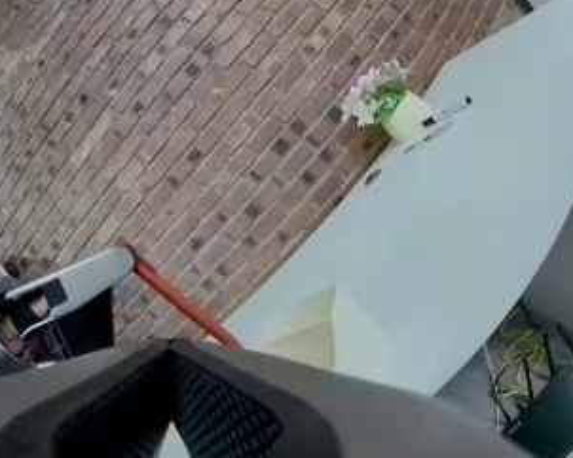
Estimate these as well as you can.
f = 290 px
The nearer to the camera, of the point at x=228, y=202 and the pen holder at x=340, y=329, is the pen holder at x=340, y=329.
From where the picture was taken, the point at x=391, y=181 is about 67 cm away.
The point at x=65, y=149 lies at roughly 69 cm from the camera.
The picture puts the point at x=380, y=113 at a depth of 71 cm.
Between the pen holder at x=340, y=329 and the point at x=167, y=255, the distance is 66 cm.
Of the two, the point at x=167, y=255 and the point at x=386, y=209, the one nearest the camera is the point at x=386, y=209.
